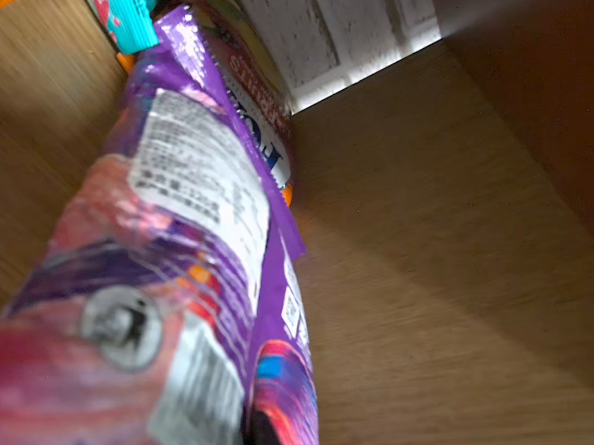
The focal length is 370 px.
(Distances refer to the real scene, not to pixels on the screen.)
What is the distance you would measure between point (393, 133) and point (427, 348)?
13.1 centimetres

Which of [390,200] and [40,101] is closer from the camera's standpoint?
[40,101]

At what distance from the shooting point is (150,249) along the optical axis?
0.068 meters

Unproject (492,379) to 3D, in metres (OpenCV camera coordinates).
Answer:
(0.063, 0.050, 0.146)

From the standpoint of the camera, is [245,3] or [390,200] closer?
[390,200]

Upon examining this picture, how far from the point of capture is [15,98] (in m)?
0.097

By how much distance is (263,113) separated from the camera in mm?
220

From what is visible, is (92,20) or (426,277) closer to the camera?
(92,20)

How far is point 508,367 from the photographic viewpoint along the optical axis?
147 mm

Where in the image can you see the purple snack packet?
(150, 274)

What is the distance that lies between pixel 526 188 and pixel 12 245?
0.650 ft

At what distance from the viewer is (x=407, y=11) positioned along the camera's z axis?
288mm

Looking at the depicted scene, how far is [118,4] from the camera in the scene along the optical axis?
5.00 inches

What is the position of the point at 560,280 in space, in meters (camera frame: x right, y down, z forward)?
(0.090, 0.019, 0.158)

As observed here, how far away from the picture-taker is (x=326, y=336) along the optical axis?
0.180 metres

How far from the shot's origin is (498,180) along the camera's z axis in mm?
194

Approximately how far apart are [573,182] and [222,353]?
6.01 inches

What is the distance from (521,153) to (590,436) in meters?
0.112
